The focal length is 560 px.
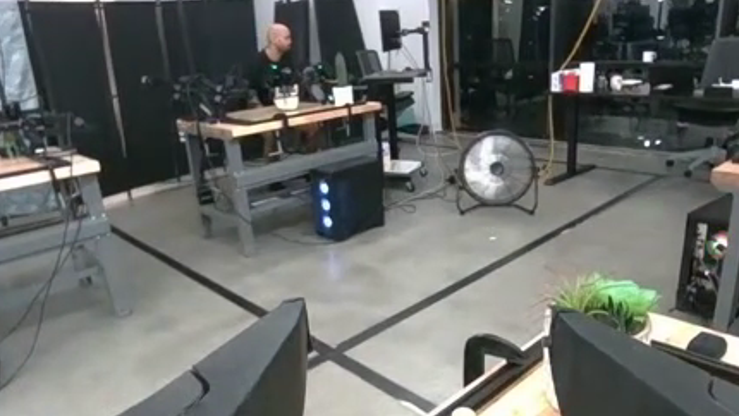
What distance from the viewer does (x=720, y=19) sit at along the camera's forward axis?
4.375 m

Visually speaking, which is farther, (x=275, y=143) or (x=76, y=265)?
(x=275, y=143)

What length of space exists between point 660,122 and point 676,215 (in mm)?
1356

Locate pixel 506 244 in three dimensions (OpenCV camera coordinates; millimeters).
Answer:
(886, 241, 3569)

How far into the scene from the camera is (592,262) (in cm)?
322.3

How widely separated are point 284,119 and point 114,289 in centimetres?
139.1

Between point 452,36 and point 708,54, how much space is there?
2.480 metres

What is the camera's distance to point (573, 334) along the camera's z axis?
3.56 inches

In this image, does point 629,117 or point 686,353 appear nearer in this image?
point 686,353

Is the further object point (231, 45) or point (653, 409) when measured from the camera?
point (231, 45)

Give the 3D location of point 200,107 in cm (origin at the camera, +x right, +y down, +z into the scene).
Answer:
(-106.6, -63.1, 360.7)

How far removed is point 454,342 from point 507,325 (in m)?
0.296

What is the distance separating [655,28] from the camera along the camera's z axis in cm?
474.1

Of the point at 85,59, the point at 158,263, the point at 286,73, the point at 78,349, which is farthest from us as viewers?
the point at 85,59

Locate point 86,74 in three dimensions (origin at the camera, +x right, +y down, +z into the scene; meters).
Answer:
(-2.250, -1.057, 4.581)

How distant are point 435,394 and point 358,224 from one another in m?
1.890

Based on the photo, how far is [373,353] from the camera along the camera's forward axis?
246.8 centimetres

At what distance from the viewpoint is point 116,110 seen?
15.600ft

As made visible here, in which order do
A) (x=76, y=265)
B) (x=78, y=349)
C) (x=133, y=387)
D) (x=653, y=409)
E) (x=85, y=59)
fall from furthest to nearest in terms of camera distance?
1. (x=85, y=59)
2. (x=76, y=265)
3. (x=78, y=349)
4. (x=133, y=387)
5. (x=653, y=409)

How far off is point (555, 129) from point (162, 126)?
3.634 m

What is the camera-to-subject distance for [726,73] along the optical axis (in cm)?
430.3

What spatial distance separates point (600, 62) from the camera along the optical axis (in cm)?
461.0

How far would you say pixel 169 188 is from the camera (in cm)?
526.5
